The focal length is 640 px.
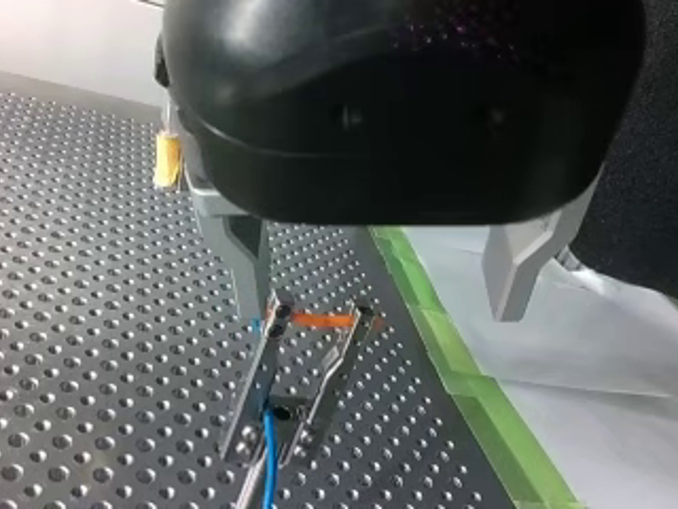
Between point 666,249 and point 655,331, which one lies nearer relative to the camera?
point 655,331

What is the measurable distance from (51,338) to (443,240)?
448 mm

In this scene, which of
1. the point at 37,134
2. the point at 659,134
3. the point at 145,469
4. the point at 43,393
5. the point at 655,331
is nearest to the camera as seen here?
the point at 145,469

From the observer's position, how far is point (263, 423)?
0.199 m

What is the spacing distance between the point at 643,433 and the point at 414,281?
0.739ft

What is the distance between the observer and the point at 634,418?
1.718ft

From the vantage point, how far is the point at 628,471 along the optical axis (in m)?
0.453

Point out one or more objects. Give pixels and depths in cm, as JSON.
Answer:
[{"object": "forked clip", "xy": [259, 372], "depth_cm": 18.8}]

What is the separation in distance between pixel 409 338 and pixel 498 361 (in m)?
0.080

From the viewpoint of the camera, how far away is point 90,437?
0.324 meters

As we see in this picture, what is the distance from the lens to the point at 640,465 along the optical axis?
46.7 cm

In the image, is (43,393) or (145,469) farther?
(43,393)

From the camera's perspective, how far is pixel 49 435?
0.318 meters

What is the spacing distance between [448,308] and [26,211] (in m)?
0.355

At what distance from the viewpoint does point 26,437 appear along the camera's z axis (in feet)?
1.026

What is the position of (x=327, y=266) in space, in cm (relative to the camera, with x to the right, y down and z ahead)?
(-1.0, 1.0, 57.0)

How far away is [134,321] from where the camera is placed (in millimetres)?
416

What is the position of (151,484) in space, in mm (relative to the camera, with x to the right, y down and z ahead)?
(-92, 113, 312)
